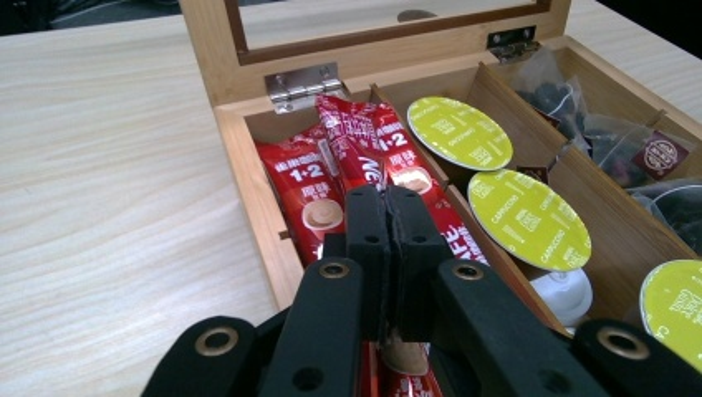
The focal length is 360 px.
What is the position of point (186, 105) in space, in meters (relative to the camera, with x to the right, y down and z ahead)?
(-0.128, -0.073, 0.280)

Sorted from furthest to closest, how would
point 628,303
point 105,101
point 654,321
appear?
point 105,101
point 628,303
point 654,321

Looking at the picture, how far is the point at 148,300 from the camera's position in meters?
0.184

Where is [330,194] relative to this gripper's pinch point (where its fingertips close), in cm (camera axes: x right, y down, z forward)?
(-1.8, -0.8, 2.8)

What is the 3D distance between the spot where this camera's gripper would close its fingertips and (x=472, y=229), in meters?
0.044

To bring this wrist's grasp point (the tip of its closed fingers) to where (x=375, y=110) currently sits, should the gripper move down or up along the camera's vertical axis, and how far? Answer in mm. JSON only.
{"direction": "up", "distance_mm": 49}

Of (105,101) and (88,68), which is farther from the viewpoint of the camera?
(88,68)

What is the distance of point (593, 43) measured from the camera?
0.377m

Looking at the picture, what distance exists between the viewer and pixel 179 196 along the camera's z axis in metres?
0.226

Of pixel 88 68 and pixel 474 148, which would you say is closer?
pixel 474 148

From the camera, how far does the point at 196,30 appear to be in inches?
5.84

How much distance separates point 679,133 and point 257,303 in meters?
0.235

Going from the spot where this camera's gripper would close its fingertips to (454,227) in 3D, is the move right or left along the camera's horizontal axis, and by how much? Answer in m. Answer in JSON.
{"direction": "right", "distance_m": 0.029}

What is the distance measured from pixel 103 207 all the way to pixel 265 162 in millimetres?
132

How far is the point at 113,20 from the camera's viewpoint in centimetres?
153.2

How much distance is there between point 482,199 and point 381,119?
58 mm

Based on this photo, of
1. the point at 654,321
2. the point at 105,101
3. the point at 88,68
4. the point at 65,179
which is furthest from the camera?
the point at 88,68

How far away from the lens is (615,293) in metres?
0.163

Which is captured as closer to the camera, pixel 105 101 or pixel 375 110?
pixel 375 110

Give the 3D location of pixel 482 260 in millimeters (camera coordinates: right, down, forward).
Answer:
(48, 23, 128)

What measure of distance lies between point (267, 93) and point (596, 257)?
176mm

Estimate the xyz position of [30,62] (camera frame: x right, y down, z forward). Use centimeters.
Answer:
(-26.9, -11.5, 30.1)

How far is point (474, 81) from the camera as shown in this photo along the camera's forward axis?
0.210m

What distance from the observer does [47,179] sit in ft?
0.744

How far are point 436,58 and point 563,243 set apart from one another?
0.396 ft

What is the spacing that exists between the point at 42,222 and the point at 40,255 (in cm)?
2.4

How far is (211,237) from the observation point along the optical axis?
210mm
